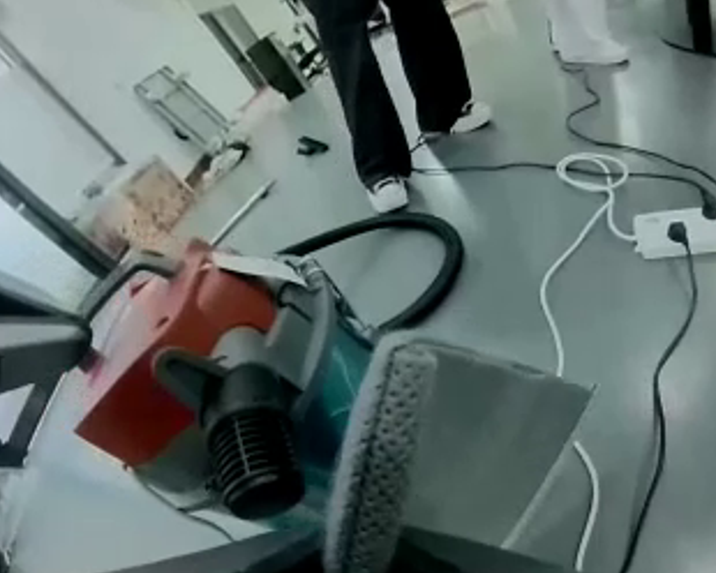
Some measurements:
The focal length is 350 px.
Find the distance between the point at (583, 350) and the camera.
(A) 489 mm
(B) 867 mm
A
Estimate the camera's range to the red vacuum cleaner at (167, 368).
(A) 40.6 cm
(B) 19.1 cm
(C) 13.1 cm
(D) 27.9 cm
B
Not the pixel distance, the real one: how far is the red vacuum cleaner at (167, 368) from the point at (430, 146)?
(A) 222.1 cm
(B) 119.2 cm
B
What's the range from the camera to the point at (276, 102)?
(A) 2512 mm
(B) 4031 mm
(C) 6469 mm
B
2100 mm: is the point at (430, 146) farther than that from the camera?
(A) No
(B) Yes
A
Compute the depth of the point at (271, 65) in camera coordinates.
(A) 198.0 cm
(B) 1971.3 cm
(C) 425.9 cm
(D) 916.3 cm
C
